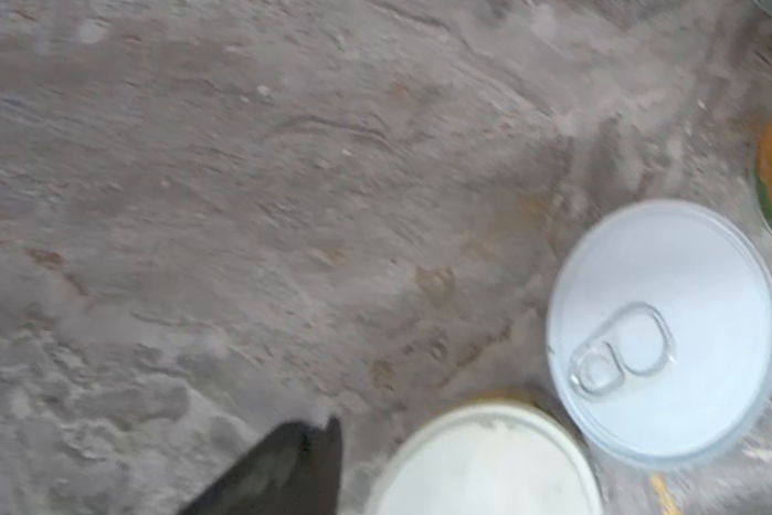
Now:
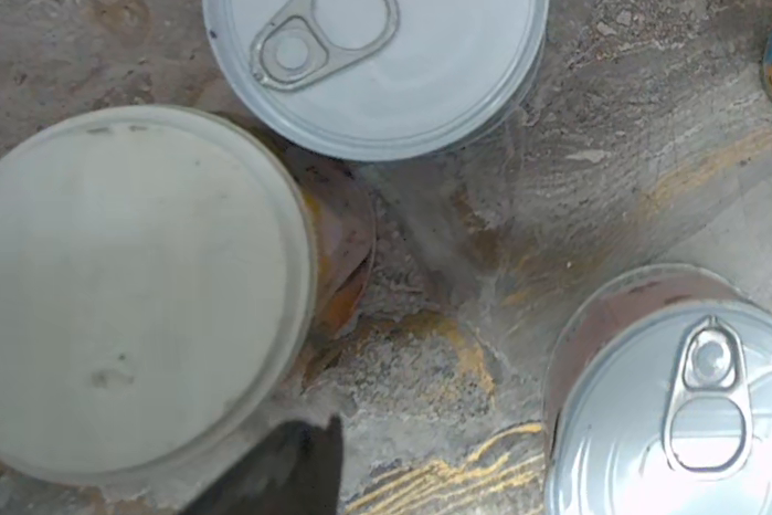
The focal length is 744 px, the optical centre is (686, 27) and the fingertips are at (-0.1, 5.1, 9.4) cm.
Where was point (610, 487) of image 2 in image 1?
out of view
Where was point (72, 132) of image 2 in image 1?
[468, 421]
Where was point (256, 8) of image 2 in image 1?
[579, 330]
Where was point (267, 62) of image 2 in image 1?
[580, 373]
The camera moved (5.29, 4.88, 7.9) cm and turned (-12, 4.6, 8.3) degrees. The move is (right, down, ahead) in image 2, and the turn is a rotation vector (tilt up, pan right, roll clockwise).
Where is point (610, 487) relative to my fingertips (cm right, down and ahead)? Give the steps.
In image 1: out of view, so can't triangulate
Depth: about 16.1 cm
Right of the camera: about -1.6 cm
Down from the camera: about 9.3 cm
From the fingertips = (right, down, depth) - fingertips = (-1.6, 9.3, 16.1) - (-0.1, 5.1, 9.4) = (-1.5, 4.2, 6.7) cm
Is that point where the fingertips would close? no
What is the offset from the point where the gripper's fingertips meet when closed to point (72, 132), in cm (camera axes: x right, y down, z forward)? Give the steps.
In image 1: (468, 421)
Lens distortion: small
With the camera's turn undone = (468, 421) rotated by (12, -4.6, -8.3) degrees = (469, 275)
Parallax in x = 469 - 72 = 397 px
Pixels from centre = 469 - 686 = -217 px
Depth = (focal length * move right - pixels from centre * move ahead) / parallax = (744 * 5.29 - (-217) * 7.9) / 397 = (3935.76 - (-1714.3)) / 397 = 5650.06 / 397 = 14.2 cm
Right of the camera: about -11.7 cm
Down from the camera: about 1.8 cm
From the fingertips = (right, down, depth) - fingertips = (-11.7, 1.8, 14.2) - (-0.1, 5.1, 9.4) = (-11.6, -3.3, 4.8) cm
Is that point where the fingertips would close? no
